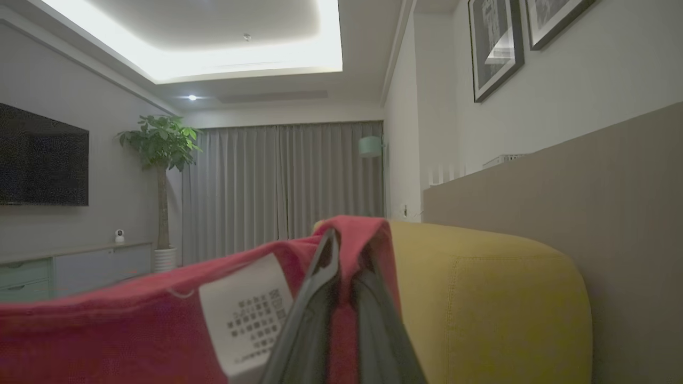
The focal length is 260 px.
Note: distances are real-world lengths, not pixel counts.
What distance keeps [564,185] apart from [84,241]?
352.2 cm

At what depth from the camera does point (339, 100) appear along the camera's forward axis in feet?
12.532

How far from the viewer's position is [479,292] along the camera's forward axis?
491 mm

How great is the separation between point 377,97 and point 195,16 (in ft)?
7.641

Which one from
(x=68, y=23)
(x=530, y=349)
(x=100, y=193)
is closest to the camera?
(x=530, y=349)

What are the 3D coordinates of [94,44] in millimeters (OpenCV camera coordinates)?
(-2352, -1612, 2358)

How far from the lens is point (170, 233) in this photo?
3597 mm

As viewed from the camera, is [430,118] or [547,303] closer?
[547,303]

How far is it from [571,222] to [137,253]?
3.342 metres

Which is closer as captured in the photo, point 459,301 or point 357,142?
point 459,301

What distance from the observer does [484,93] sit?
4.620ft

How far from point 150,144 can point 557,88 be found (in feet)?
11.950

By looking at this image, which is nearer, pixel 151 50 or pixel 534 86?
pixel 534 86

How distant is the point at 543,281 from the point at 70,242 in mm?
3399

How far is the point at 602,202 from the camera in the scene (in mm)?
479

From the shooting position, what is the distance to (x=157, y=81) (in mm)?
3126

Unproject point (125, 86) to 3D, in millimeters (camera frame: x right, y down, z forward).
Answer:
(-2476, -1457, 2911)

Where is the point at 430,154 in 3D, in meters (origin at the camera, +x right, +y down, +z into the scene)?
(0.618, -0.413, 1.841)

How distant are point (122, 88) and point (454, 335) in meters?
3.965

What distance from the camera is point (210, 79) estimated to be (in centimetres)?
322.2

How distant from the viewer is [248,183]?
392.7 cm

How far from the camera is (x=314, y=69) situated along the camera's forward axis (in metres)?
3.050

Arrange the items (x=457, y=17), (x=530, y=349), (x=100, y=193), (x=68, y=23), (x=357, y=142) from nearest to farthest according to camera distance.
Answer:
(x=530, y=349)
(x=457, y=17)
(x=68, y=23)
(x=100, y=193)
(x=357, y=142)
